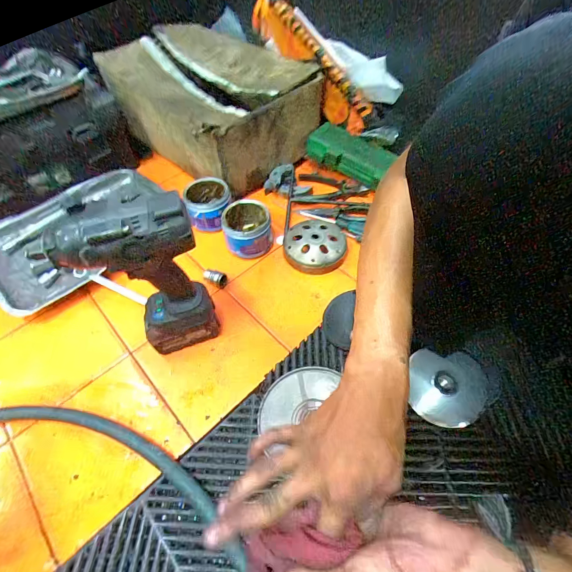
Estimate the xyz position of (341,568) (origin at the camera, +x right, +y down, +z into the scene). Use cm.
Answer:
(3.7, 18.9, 20.9)

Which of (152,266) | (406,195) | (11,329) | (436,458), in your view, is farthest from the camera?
(11,329)

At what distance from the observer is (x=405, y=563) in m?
0.201

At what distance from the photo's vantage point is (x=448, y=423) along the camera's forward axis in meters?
0.446

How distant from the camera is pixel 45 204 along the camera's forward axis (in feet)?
2.448

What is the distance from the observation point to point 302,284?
62.3 centimetres

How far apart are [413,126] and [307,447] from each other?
692 millimetres

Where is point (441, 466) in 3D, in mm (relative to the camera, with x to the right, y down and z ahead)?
(214, 249, 432)

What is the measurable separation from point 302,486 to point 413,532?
84 mm

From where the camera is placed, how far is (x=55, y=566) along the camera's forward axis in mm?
386

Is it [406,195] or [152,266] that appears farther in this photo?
[152,266]

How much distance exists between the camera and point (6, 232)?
69.8cm

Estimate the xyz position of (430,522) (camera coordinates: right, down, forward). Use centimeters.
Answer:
(10.5, 17.2, 22.7)

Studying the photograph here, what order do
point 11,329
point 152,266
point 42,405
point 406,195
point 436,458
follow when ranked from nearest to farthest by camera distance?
point 406,195 → point 152,266 → point 436,458 → point 42,405 → point 11,329

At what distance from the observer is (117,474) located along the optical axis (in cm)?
43.9

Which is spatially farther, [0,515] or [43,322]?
[43,322]

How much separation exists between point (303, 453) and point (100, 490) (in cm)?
35.2

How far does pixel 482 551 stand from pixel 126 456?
0.439 meters

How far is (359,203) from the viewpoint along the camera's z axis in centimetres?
72.9

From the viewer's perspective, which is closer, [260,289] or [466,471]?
[466,471]

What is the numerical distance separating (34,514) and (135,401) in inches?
6.92

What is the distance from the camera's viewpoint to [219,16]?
1.036m

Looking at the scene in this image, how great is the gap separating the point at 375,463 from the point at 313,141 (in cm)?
71.8
